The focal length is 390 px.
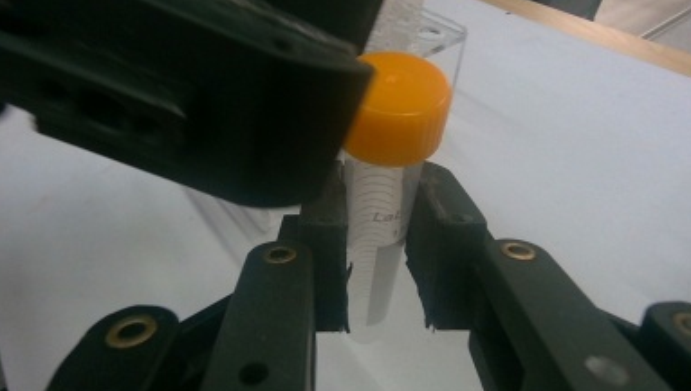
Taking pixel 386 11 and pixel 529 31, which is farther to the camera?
pixel 529 31

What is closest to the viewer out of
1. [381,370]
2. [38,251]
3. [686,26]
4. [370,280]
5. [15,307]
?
[370,280]

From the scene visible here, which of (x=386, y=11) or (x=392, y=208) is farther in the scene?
(x=386, y=11)

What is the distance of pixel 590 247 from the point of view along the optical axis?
213mm

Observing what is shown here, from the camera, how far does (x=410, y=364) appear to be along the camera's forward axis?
0.561ft

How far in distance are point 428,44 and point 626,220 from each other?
0.155 m

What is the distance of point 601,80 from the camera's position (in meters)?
0.331

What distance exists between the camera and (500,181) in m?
0.249

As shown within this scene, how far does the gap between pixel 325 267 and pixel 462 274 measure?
27 mm

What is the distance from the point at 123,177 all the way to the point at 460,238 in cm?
24.5

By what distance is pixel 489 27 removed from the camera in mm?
398

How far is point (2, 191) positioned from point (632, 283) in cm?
36.7

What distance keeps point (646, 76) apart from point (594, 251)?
22.0cm

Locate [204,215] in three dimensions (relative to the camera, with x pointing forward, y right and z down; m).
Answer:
(0.232, -0.083, 0.012)

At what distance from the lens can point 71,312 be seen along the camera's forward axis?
190 millimetres

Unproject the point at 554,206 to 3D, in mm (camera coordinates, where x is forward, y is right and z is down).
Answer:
(234, 126, 7)

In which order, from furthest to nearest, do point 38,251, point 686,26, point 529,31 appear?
point 686,26 → point 529,31 → point 38,251

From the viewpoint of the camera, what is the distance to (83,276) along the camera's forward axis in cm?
20.4

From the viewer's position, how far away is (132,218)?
0.230 meters

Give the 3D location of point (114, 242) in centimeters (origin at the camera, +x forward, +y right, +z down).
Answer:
(21.8, -12.9, 2.6)

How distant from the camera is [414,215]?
86 millimetres

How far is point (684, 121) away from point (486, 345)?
32.6cm

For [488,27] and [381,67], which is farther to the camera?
[488,27]
